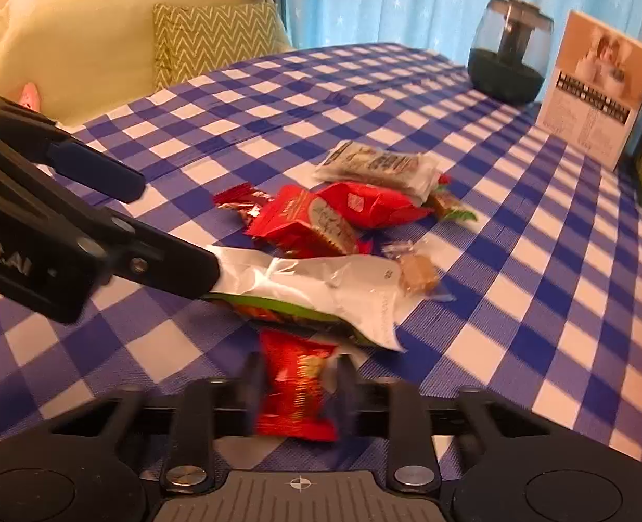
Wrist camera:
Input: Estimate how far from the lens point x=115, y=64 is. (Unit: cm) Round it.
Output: 103 centimetres.
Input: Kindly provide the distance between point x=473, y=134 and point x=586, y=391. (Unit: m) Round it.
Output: 0.30 metres.
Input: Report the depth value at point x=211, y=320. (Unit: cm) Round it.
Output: 19 centimetres.
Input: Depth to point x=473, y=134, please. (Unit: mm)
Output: 392 millimetres.
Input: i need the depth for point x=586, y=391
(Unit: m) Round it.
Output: 0.18 metres.
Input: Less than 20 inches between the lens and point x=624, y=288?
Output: Yes.
